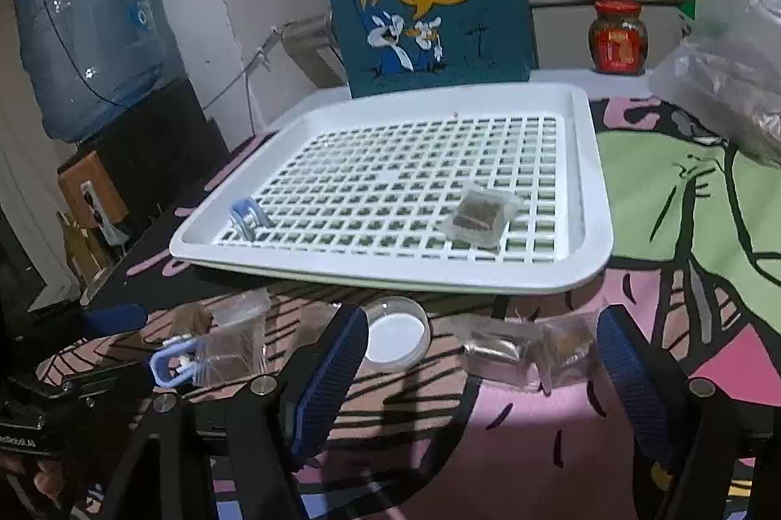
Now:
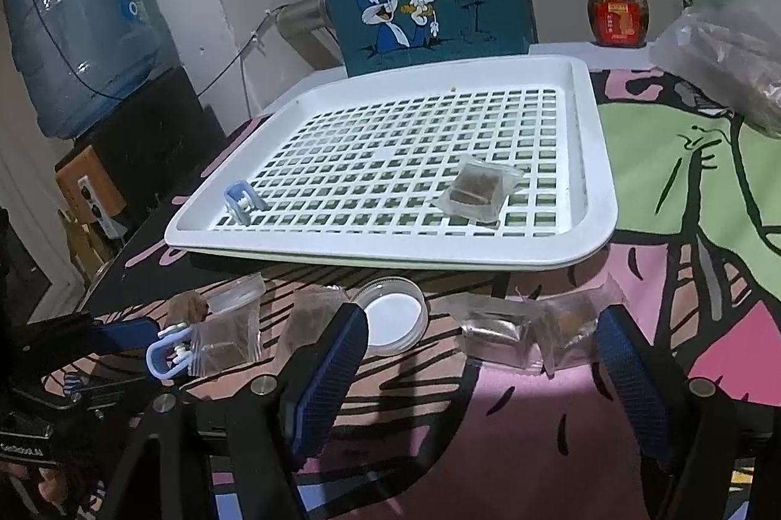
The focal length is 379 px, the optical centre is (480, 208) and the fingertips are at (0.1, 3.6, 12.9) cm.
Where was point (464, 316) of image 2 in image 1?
[467, 336]
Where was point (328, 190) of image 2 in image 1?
[333, 211]
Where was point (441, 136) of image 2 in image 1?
[444, 161]
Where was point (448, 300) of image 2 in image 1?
[451, 321]
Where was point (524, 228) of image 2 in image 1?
[524, 253]
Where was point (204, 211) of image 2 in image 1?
[209, 225]
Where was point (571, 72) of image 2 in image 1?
[571, 100]
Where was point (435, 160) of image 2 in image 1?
[438, 185]
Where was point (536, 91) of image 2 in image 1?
[537, 118]
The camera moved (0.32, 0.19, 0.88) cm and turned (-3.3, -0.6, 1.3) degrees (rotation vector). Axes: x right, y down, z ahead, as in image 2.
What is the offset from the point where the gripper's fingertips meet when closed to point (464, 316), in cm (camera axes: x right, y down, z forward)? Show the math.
Match in image 1: (467, 336)
Lens distortion: too large to triangulate
Depth ~ 14.0 cm
Right of the camera = (x - centre x) * depth / focal length = (464 - 480) * 14.0 / 379 = -0.6 cm
Down from the camera = (y - centre y) * depth / focal length = (316 - 208) * 14.0 / 379 = 4.0 cm
Offset = (right, down, depth) - fingertips = (-0.6, 4.0, 14.0) - (0.1, 3.6, 12.9) = (-0.7, 0.4, 1.1) cm
If I closed now, would that point be between the fingertips? maybe
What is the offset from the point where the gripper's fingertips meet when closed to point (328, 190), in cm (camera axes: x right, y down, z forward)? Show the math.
Match in image 1: (333, 211)
Lens distortion: small
With the camera's turn undone = (333, 211) rotated by (3.3, 0.6, -1.3) degrees = (337, 192)
Shift in x = 337 - 328 = 9 px, too small to triangulate
Depth ~ 26.5 cm
Right of the camera ~ -11.3 cm
Down from the camera ~ -1.3 cm
Offset = (right, down, depth) - fingertips = (-11.3, -1.3, 26.5) - (0.1, 3.6, 12.9) = (-11.4, -4.9, 13.6) cm
If I closed now, would that point be between the fingertips? no
